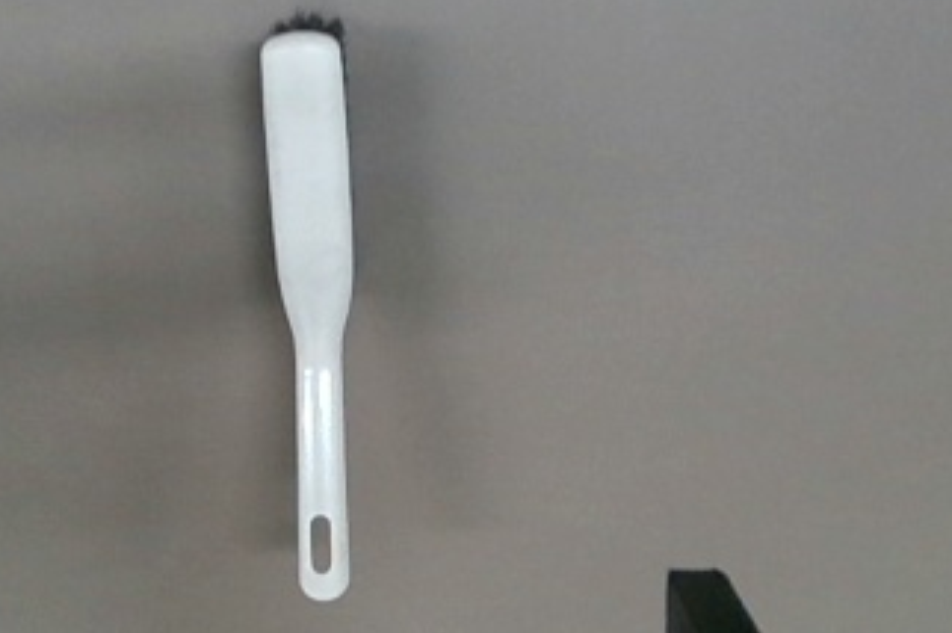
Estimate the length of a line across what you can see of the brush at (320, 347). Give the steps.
Physical size ≈ 28.3 cm
Opposite edges: (299, 27), (337, 594)
Size in pixels = √((337 − 299)² + (594 − 27)²) = 568 px
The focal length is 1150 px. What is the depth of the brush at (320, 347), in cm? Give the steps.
Depth = focal length × physical size ÷ size in pixels = 1150 × 28.3 ÷ 568 = 57.3 cm
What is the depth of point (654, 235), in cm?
60.8
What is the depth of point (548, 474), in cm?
63.7
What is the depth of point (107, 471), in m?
0.635
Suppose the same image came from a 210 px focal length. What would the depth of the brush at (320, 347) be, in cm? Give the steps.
Depth = focal length × physical size ÷ size in pixels = 210 × 28.3 ÷ 568 = 10.5 cm
